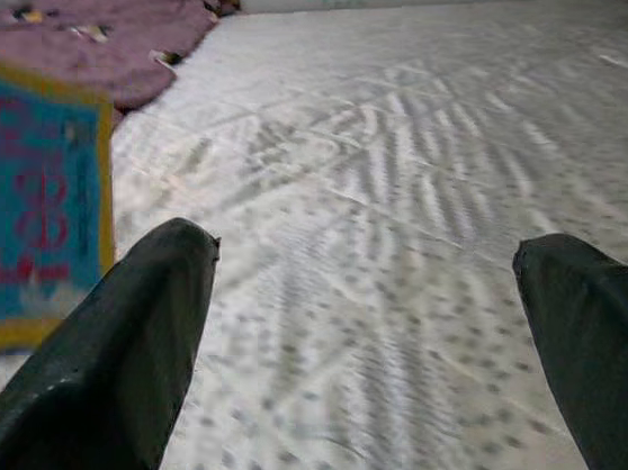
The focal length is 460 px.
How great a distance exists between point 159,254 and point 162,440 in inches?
1.20

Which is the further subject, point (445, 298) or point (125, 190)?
point (125, 190)

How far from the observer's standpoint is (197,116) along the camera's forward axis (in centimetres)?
63.5

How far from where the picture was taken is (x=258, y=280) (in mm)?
339

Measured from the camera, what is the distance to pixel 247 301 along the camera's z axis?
322 millimetres

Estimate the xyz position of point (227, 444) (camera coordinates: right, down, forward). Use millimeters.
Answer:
(-44, 108, 237)

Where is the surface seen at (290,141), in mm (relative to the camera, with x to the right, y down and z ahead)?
(-27, -113, 544)

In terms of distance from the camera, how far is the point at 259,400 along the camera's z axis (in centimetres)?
25.6

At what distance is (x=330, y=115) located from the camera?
60.5cm

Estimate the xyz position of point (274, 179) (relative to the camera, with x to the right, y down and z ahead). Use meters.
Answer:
(-0.041, -0.058, 0.471)

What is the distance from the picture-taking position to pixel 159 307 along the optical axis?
6.9cm

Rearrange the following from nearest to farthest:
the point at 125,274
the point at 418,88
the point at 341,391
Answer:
the point at 125,274
the point at 341,391
the point at 418,88

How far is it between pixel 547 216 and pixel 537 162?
105mm

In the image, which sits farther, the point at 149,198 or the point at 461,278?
the point at 149,198

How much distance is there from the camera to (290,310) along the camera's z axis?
311 millimetres

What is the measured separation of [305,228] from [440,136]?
235 mm

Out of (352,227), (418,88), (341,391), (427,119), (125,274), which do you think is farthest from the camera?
(418,88)

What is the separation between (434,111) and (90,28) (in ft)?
2.837

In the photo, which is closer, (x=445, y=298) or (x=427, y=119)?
(x=445, y=298)

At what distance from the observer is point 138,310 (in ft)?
0.213

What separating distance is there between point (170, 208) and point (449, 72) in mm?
518

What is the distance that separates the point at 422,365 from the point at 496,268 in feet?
0.358

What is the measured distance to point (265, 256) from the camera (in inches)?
14.28
